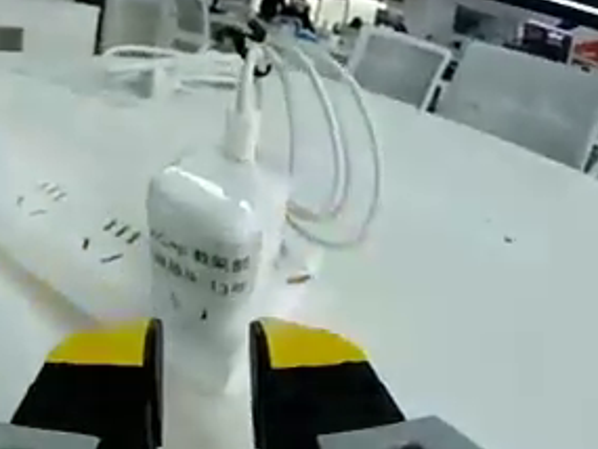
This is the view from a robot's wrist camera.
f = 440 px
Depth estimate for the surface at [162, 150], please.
35.2 cm
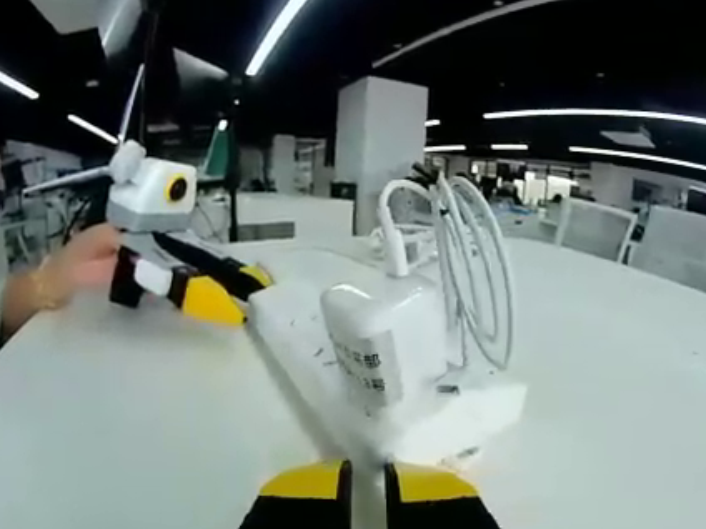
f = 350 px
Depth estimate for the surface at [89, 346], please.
21.9 cm
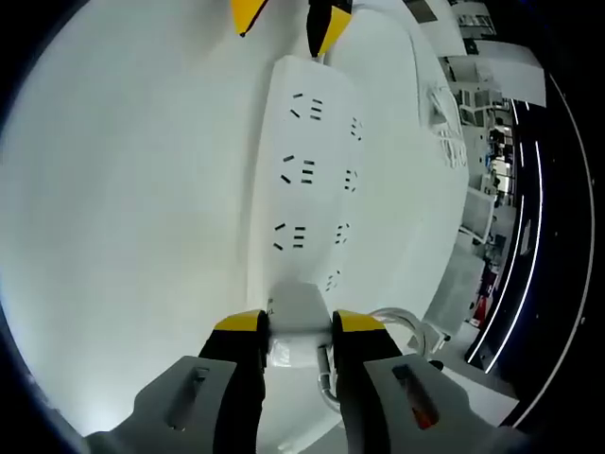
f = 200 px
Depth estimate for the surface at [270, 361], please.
9.7 cm
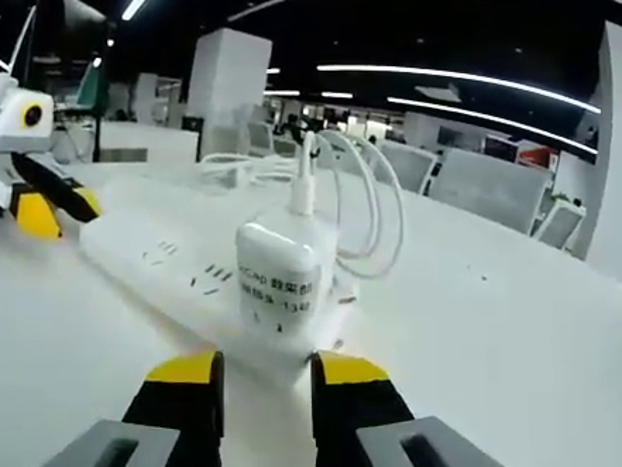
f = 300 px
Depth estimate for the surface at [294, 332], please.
13.0 cm
